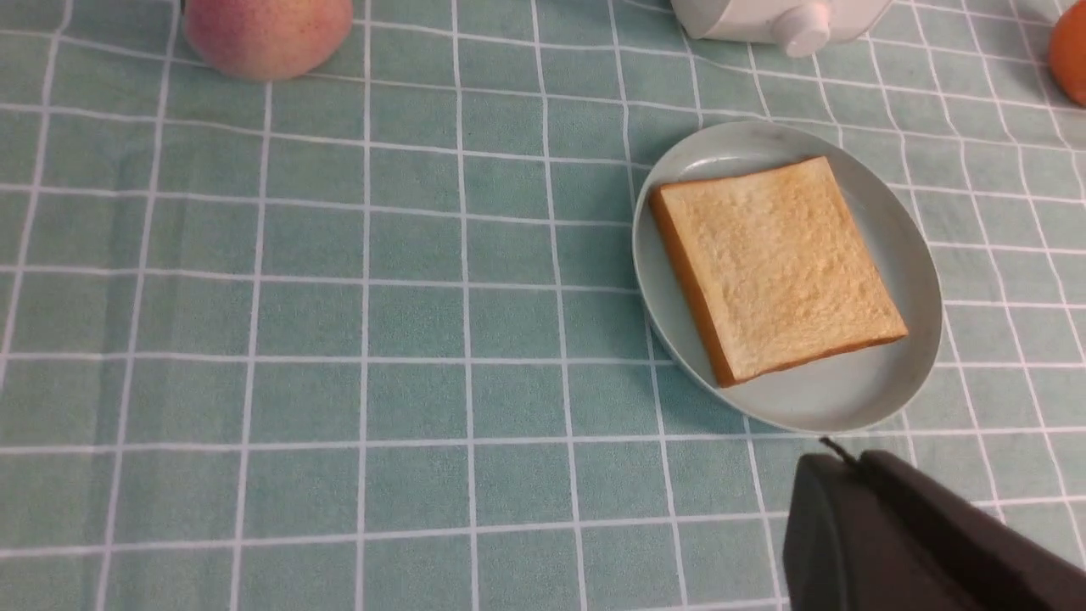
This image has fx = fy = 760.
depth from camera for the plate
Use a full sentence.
Looking through the camera, the plate is about 41.7 cm away.
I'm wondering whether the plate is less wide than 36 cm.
Yep.
